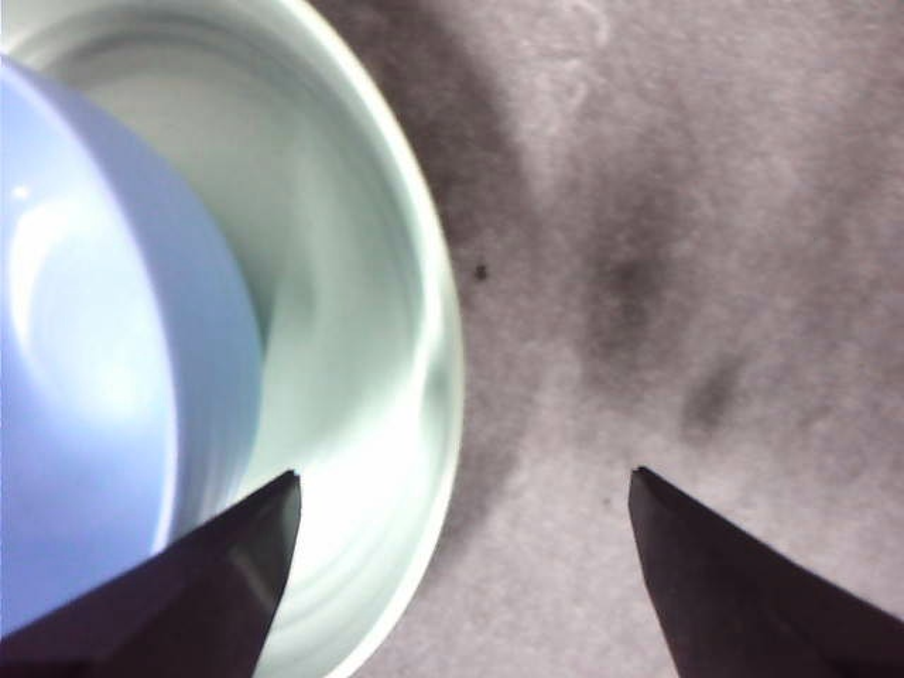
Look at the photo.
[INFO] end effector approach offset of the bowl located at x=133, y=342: 6.2 cm
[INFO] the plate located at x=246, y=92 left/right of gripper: left
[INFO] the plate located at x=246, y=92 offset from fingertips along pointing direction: 6.7 cm
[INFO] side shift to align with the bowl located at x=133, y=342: left 9.3 cm
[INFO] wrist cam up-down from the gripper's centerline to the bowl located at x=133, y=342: up 0.6 cm
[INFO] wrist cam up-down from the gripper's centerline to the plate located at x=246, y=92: up 7.1 cm
